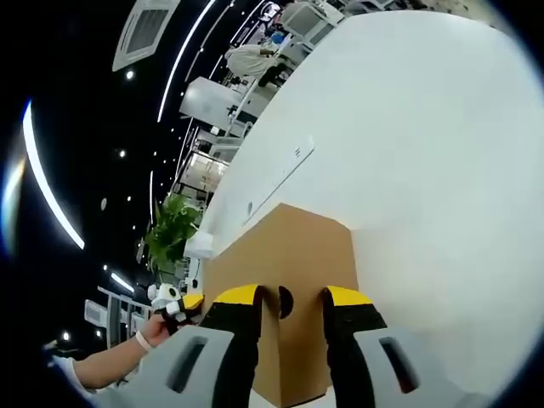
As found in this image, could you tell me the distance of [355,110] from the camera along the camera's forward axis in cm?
22.7

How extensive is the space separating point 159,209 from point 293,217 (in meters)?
0.77

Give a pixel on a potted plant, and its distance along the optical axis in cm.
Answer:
[170,234], 63.9 cm

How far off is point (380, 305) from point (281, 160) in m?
0.34

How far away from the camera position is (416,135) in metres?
0.14

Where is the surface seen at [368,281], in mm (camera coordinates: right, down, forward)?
(80, 69, 144)

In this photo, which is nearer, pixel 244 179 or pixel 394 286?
pixel 394 286

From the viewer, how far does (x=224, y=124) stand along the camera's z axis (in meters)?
4.42

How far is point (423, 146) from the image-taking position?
12.8 centimetres

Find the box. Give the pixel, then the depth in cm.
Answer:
(293, 251), 11.9 cm

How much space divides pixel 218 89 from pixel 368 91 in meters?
5.20

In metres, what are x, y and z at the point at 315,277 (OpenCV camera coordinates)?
(0.023, 0.050, 0.120)

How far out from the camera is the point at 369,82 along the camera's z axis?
21.1 centimetres

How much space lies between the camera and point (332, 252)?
0.15 metres

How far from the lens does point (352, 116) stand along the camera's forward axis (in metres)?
0.23

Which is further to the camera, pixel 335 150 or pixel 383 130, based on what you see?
pixel 335 150

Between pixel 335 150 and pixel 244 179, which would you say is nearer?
pixel 335 150

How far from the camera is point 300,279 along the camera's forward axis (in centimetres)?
11.1

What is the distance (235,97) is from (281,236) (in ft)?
17.10
